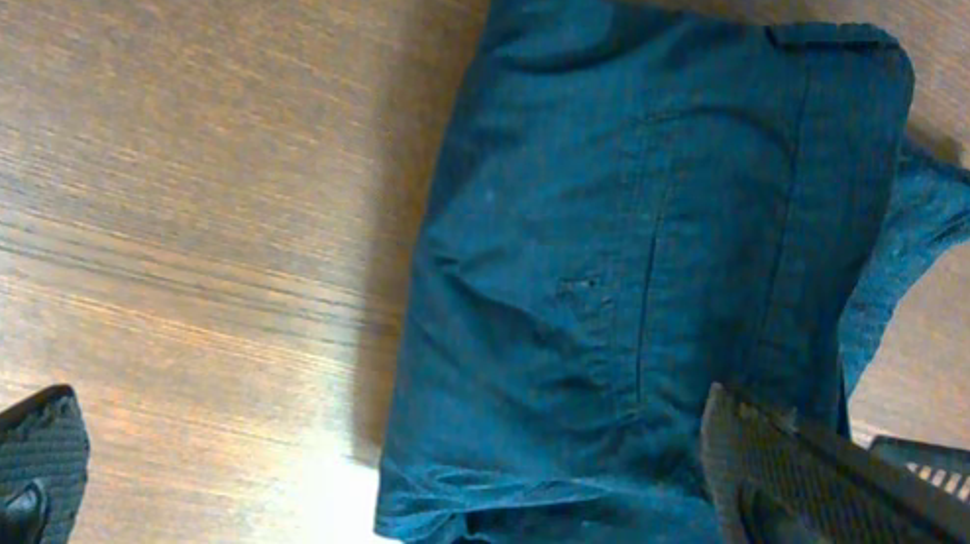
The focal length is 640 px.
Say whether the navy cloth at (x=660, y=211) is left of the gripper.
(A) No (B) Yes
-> (A) No
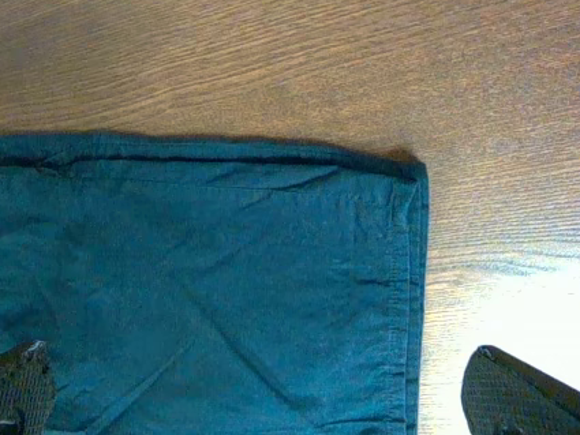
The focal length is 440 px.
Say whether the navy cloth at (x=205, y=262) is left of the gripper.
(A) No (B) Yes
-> (B) Yes
